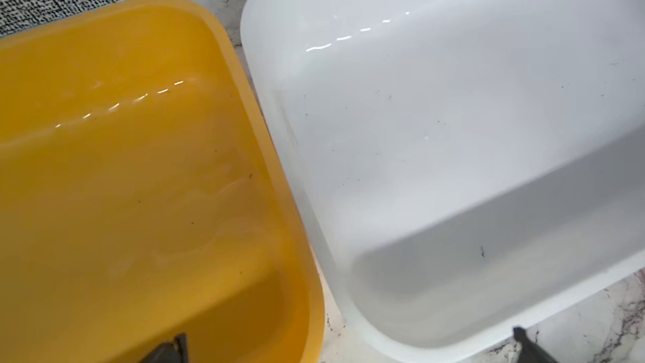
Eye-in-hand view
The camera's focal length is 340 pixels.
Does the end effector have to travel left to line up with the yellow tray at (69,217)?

yes

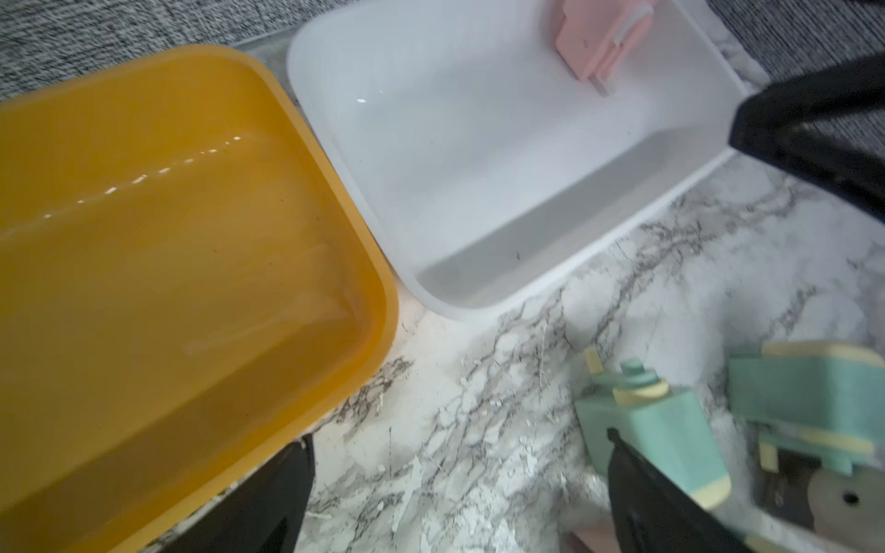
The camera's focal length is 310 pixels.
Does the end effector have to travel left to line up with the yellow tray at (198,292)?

yes

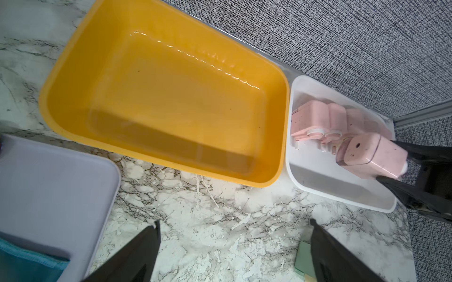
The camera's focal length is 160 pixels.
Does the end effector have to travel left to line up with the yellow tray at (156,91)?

yes

